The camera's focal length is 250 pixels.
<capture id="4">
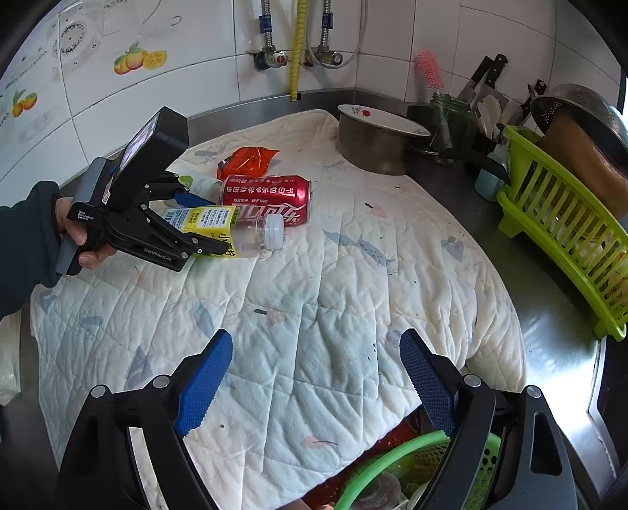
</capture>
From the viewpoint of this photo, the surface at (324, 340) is 8.5 in away.
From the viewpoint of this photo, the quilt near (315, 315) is 9.2 in away.
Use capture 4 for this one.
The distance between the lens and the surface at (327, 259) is 11.1 in.
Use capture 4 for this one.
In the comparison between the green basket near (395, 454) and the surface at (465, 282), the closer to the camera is the green basket near (395, 454).
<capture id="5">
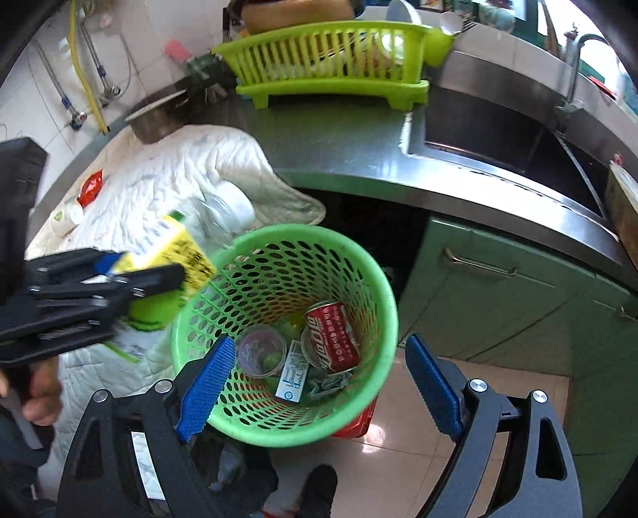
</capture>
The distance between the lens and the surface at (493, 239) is 10.4 in.
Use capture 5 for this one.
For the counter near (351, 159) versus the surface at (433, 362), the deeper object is the counter near (351, 159).
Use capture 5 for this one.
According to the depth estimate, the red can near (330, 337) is 13.7 in from the camera.
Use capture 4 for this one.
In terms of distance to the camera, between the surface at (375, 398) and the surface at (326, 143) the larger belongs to the surface at (326, 143).
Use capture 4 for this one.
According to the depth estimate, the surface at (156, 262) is 7.4 in from the camera.
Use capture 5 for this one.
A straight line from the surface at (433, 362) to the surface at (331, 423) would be 6.1 in long.
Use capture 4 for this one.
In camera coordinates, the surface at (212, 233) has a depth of 9.8 in.
